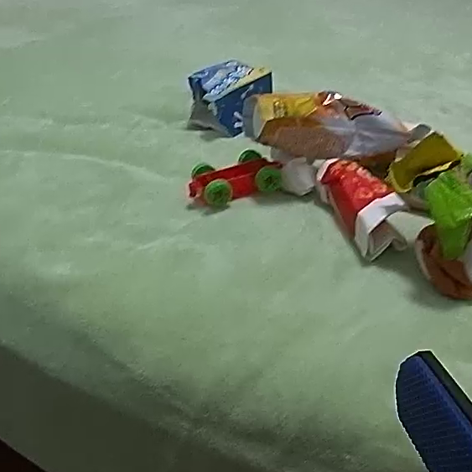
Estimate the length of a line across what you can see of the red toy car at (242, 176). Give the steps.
Real span ~ 7.3 cm
Endpoints: (187, 193), (281, 165)
Apparent span = sqrt((281 - 187)**2 + (193 - 165)**2) = 98 px
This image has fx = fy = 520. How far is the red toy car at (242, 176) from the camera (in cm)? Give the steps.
Distance from the camera = focal length * real span / apparent span = 520 * 7.3 / 98 = 38.7 cm
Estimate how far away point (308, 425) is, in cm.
25.0
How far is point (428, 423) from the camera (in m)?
0.10
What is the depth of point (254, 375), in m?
0.27
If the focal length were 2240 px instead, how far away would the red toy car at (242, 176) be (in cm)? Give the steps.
Distance from the camera = focal length * real span / apparent span = 2240 * 7.3 / 98 = 166.9 cm
